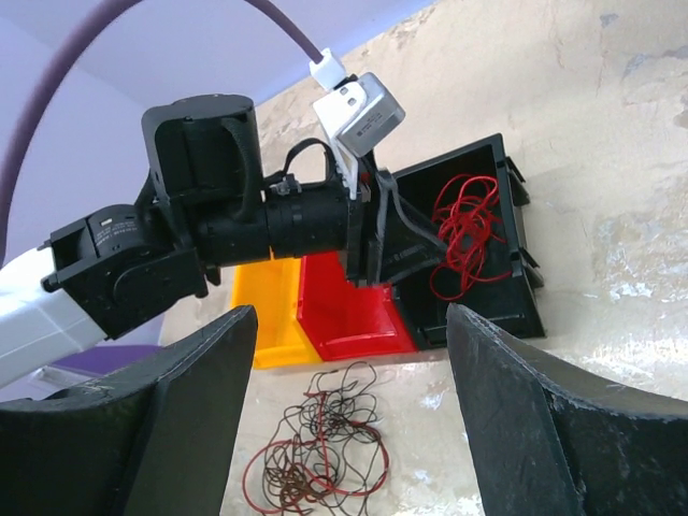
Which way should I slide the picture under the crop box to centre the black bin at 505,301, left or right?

left

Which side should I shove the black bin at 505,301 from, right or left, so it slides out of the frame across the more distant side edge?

right

